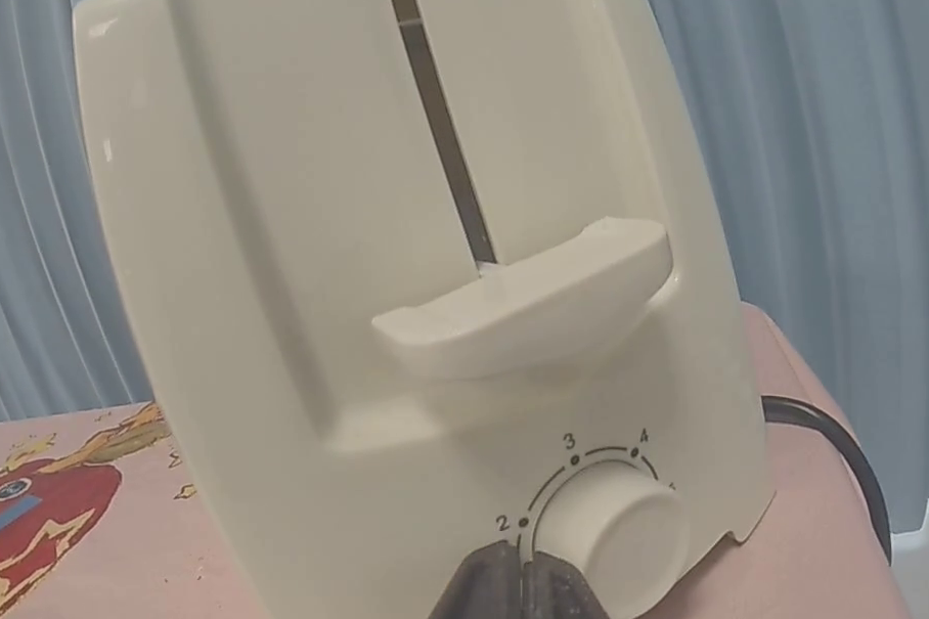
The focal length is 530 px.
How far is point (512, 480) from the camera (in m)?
0.089
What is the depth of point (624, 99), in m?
0.102
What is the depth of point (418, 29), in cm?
8.3
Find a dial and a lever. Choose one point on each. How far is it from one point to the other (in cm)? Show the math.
Dial: pixel (617, 527), depth ≈ 8.8 cm
Lever: pixel (527, 302), depth ≈ 7.4 cm
Gap in the image plane ≈ 4.3 cm
Depth gap = 8.8 − 7.4 = 1.4 cm
Total distance = √(gap in the image plane² + depth gap²) = √(4.3² + 1.4²) = 4.5 cm
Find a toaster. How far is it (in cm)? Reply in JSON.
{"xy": [320, 173], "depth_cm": 7.5}
